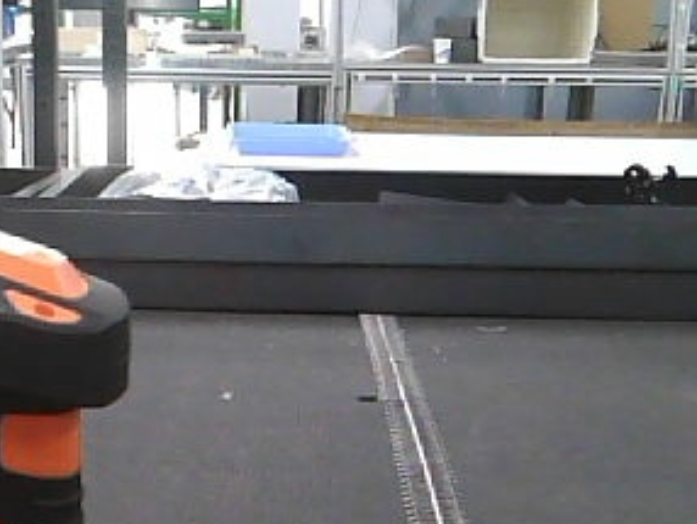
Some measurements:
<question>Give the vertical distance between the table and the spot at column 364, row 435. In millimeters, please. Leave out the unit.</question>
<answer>0</answer>
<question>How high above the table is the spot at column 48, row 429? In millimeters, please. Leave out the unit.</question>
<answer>114</answer>
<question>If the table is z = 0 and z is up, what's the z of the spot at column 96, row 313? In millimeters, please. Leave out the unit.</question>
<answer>151</answer>
